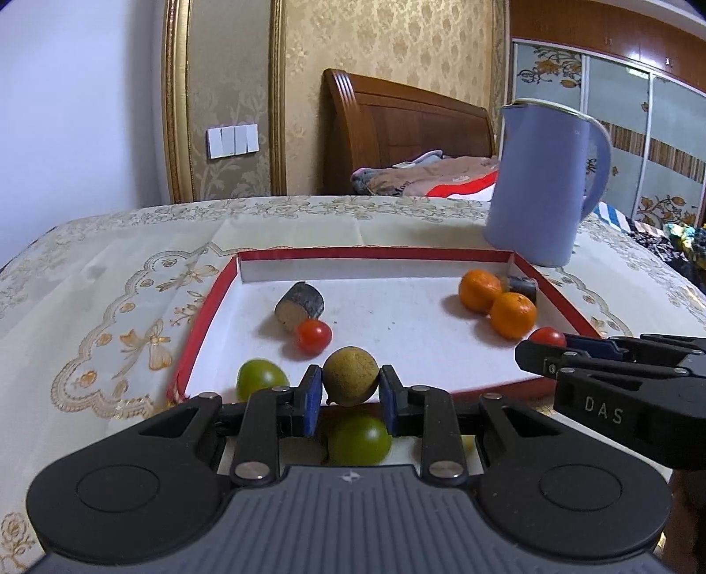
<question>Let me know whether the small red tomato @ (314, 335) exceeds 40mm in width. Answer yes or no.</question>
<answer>No.</answer>
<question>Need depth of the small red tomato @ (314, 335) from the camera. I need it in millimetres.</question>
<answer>240mm.</answer>
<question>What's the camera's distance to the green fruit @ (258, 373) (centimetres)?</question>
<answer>18.7cm.</answer>
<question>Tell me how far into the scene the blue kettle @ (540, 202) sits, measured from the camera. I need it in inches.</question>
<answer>15.0in.</answer>
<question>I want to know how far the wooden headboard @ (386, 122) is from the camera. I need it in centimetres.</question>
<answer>126.7cm.</answer>
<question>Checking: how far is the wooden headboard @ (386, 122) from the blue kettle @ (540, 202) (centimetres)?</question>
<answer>107.6cm.</answer>
